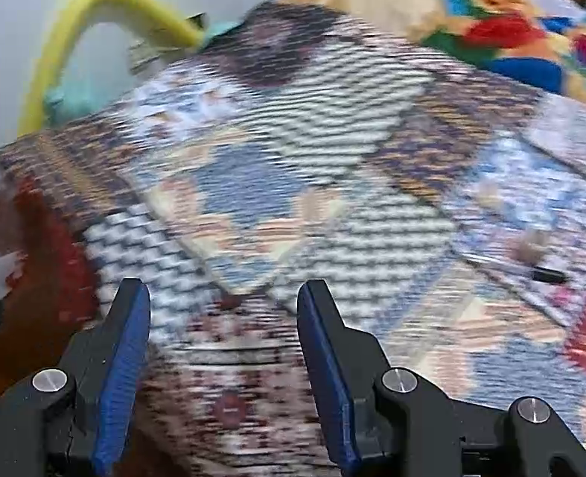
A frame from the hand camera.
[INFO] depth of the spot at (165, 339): 421 mm
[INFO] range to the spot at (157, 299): 438 mm
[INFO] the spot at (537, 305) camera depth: 418 mm
